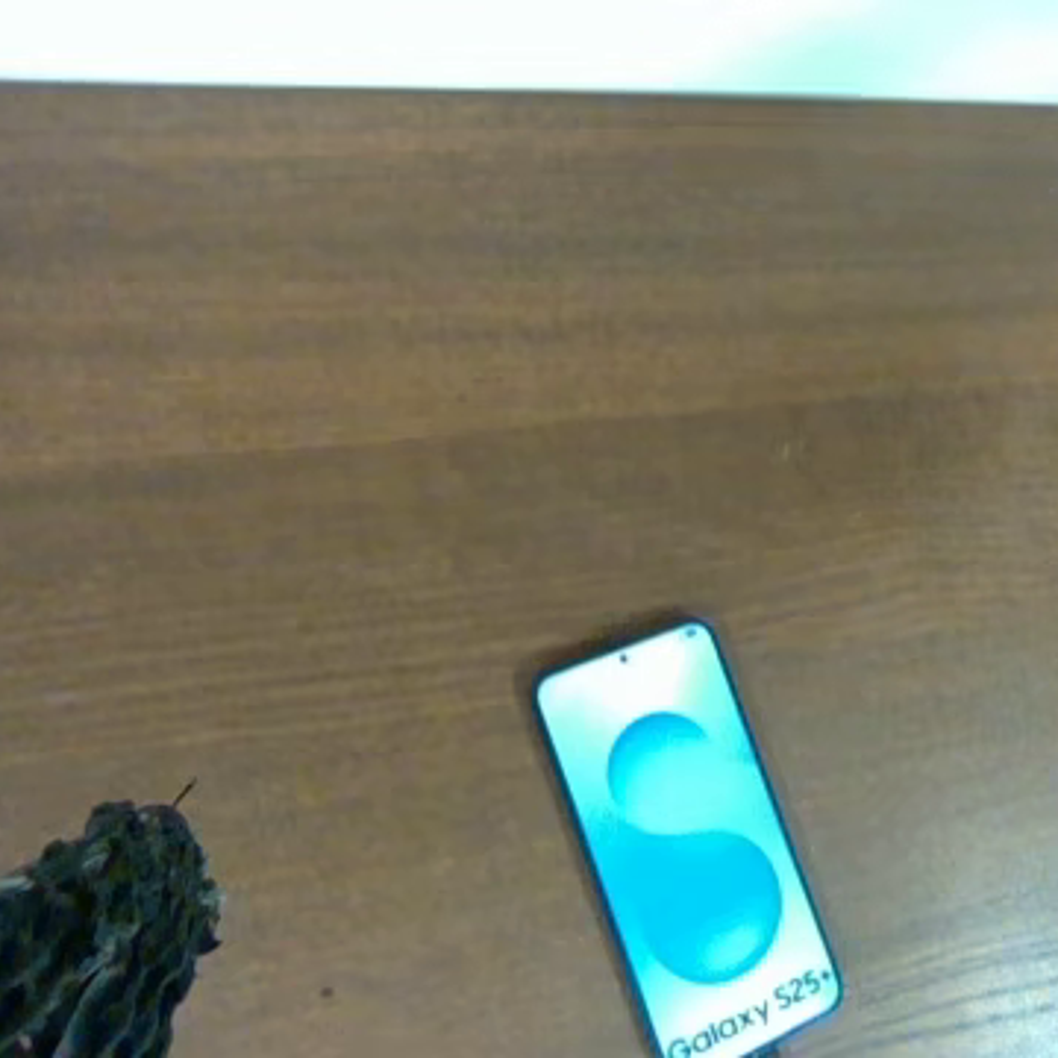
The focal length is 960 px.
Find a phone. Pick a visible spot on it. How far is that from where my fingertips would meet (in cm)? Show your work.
Where the fingertips would meet: at (665, 868), depth ≈ 9.5 cm
Phone: at (715, 924), depth ≈ 35.4 cm
Ahead = object depth - fingertip depth = 35.4 - 9.5 = 25.9 cm
Right of the fingertips ≈ 1.6 cm
Down from the fingertips ≈ 11.3 cm
Distance = √(ahead² + right² + down²) = √(25.9² + 1.6² + 11.3²) = 28.3 cm
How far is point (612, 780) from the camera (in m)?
0.353
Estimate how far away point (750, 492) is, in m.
0.403
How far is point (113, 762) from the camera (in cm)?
31.7
